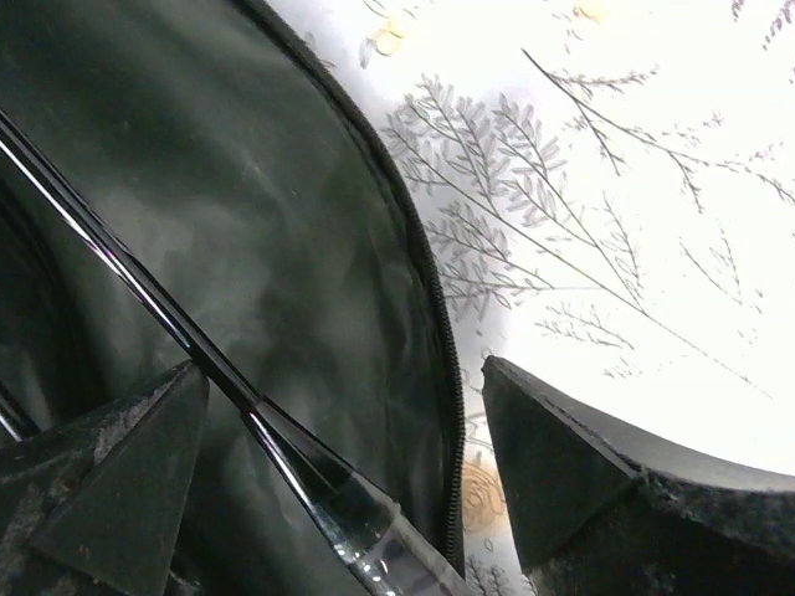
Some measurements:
How distant is the zipper @ (456, 400) from the gripper fingertips? (Unit: meters) Answer in JSON.

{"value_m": 0.059}

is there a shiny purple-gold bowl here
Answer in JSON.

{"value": false}

